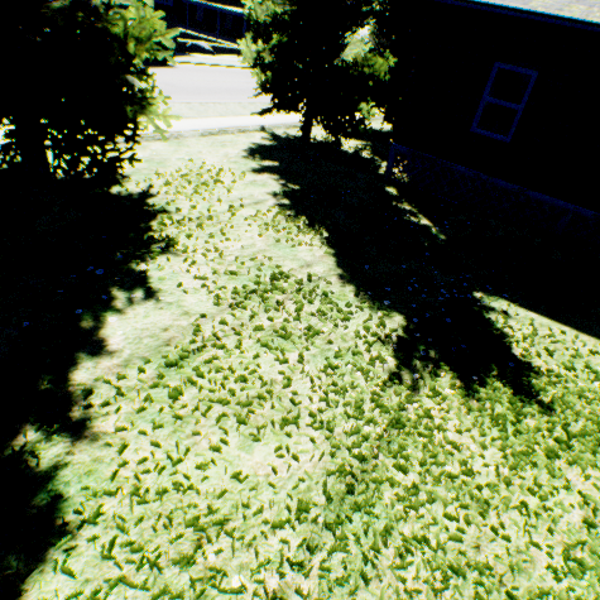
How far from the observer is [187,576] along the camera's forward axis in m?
2.99

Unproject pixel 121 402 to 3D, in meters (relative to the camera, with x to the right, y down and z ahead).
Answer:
(-1.73, 1.00, 4.15)

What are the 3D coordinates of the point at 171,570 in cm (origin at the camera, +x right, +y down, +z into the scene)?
(-91, 194, 301)

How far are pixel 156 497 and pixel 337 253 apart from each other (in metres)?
5.16

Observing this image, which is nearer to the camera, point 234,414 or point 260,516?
point 260,516

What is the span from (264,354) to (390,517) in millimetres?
2269

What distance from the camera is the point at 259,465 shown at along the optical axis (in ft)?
12.4

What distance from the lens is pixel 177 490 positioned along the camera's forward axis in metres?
3.48

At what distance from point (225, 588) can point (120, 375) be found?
91.1 inches

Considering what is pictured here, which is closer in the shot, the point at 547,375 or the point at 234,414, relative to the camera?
the point at 234,414

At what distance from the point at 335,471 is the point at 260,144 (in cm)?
1124

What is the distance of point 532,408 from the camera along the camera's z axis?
4826 millimetres

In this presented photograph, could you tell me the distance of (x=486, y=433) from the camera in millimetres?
4372

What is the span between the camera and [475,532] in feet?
11.4

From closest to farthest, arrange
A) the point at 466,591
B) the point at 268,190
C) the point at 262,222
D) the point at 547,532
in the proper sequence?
1. the point at 466,591
2. the point at 547,532
3. the point at 262,222
4. the point at 268,190

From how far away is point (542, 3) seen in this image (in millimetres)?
7758

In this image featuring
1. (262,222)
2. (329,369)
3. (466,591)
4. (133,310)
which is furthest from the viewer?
(262,222)

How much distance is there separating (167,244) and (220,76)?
2024cm

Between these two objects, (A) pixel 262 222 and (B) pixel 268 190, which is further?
(B) pixel 268 190

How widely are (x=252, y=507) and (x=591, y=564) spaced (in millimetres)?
3023

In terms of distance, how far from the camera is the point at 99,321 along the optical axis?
16.6 ft

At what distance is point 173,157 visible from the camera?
10.4m

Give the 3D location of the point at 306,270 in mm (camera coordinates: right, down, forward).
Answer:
(127, -488, 6799)
